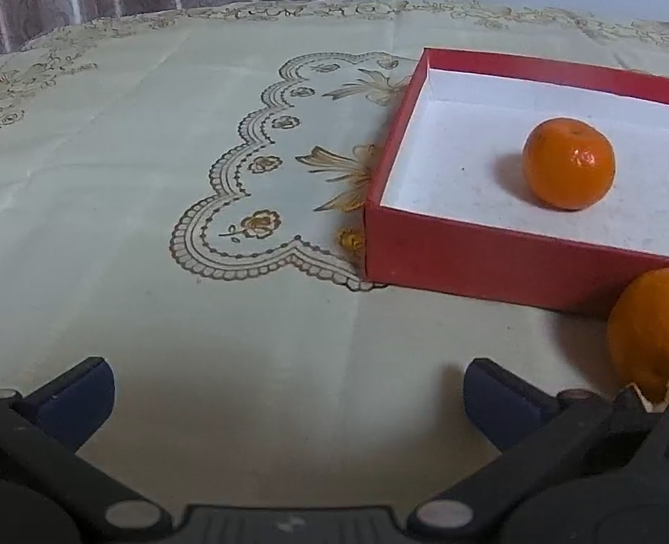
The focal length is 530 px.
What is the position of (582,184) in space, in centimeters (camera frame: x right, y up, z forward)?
(10.7, 3.6, 21.0)

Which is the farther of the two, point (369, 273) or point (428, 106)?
point (428, 106)

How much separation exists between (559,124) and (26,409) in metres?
0.225

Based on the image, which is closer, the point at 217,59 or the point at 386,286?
the point at 386,286

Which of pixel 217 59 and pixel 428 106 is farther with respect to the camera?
pixel 217 59

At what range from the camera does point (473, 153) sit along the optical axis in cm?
26.7

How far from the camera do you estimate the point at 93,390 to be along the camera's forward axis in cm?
11.6

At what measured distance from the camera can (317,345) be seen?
17.6 centimetres

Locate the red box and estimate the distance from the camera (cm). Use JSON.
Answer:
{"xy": [575, 273], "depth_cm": 16.6}

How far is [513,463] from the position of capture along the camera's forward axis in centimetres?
7.5

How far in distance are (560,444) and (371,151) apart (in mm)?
218

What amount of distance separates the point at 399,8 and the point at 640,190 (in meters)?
0.389

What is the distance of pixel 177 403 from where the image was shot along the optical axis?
159mm

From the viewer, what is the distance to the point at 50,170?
28.0cm

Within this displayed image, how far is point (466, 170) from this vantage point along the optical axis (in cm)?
25.4

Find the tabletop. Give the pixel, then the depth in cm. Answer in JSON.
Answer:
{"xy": [91, 223], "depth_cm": 23.7}

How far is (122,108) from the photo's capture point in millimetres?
347

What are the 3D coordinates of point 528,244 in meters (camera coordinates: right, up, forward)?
(0.063, 0.008, 0.164)

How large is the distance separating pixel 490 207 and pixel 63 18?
77.6 cm
